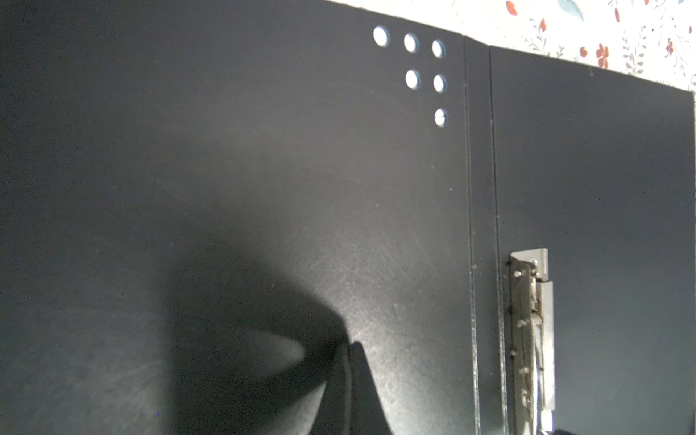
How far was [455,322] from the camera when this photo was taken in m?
0.117

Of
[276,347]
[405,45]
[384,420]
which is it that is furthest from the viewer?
[405,45]

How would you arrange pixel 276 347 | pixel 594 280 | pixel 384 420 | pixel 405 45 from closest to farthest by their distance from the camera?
pixel 384 420 → pixel 276 347 → pixel 405 45 → pixel 594 280

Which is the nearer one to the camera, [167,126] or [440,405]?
[167,126]

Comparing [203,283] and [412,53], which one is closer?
[203,283]

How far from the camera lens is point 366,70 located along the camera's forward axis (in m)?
0.102

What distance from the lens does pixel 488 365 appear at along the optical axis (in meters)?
0.126

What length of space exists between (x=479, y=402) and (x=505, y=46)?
0.577ft

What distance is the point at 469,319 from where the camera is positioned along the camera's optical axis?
121 mm

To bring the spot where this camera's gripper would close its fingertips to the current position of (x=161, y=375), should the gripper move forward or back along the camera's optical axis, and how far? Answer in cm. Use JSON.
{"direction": "back", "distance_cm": 1.8}

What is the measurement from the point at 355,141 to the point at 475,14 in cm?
9.6

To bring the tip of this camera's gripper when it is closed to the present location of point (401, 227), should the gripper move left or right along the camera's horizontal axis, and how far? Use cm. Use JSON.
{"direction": "right", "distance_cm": 2.4}

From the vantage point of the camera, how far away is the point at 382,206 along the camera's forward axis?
10.4 centimetres

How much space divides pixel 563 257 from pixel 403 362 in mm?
119

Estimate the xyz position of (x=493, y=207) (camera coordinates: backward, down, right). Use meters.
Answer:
(-0.127, -0.005, 0.075)

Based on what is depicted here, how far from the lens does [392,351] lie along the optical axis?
10.5 cm

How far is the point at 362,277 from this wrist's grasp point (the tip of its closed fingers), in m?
0.029

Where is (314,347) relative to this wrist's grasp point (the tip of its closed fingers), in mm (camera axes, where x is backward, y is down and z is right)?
(1, -5, -12)

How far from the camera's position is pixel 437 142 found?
115 millimetres

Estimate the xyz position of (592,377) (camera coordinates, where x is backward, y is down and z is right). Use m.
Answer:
(-0.158, 0.097, 0.159)

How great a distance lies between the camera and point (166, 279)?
7.6 centimetres

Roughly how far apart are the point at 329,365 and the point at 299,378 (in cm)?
1.2

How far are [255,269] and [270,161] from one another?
0.036 metres

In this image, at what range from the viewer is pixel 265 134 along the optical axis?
0.087 meters

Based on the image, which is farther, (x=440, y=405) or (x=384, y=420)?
(x=440, y=405)

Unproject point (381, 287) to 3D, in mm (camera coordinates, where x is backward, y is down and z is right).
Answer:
(-103, 28, 14)

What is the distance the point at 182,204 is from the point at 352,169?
6.0 cm
